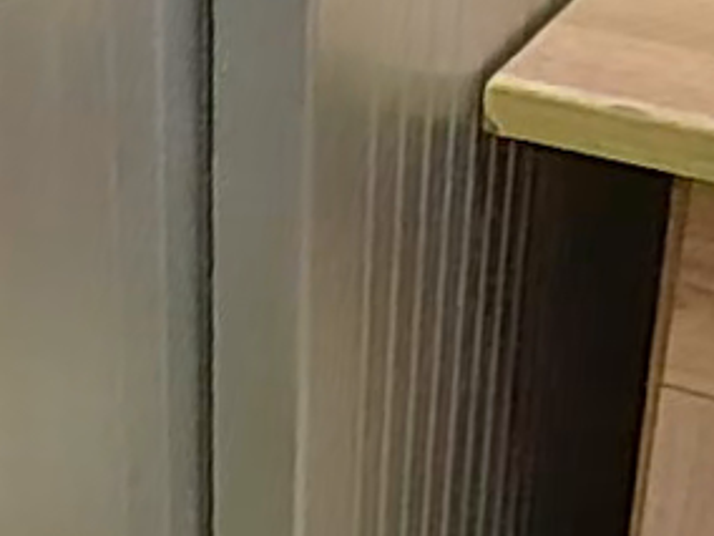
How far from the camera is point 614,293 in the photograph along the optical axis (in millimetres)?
974

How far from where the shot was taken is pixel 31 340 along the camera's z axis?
49.1 cm

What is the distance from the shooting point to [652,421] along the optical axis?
0.796m

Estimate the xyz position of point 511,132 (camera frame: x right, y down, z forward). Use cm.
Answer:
(6.7, -5.9, 71.0)

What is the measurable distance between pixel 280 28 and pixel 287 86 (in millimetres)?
20

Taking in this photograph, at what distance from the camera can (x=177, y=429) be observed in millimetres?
592

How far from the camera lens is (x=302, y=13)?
523 millimetres

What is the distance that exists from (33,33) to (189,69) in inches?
3.29

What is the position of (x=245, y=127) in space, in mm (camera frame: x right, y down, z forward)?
(-37, -47, 550)

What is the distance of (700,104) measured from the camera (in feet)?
2.299

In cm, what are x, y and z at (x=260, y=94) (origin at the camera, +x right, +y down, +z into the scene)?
(-3.2, -5.7, 54.3)

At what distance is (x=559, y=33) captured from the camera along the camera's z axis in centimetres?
75.9

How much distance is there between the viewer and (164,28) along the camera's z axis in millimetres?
515

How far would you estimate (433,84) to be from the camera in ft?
2.164
